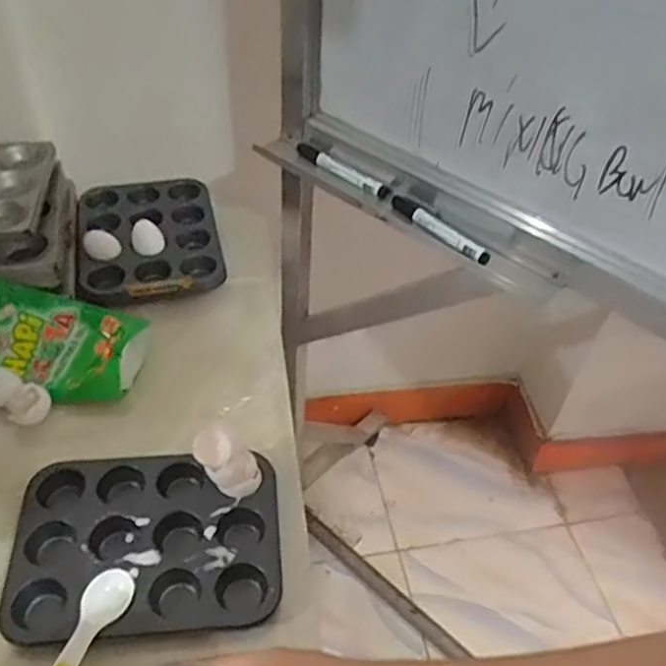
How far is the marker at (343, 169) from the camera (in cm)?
82.2
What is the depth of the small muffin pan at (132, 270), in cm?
95.7
